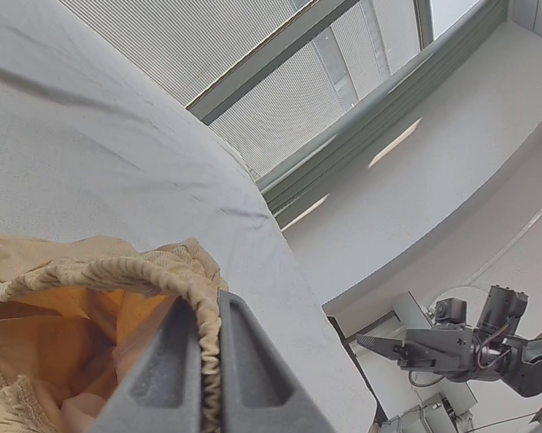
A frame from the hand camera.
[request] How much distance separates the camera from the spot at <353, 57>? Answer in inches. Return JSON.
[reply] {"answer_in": 63.4}
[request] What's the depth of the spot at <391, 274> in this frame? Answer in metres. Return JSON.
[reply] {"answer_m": 2.395}
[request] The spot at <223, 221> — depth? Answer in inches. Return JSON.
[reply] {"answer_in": 33.5}
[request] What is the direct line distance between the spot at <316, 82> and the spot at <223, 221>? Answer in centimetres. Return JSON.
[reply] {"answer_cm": 118.6}
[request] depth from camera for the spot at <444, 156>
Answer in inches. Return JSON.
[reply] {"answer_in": 79.2}
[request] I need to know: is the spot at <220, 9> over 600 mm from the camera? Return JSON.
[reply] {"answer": true}
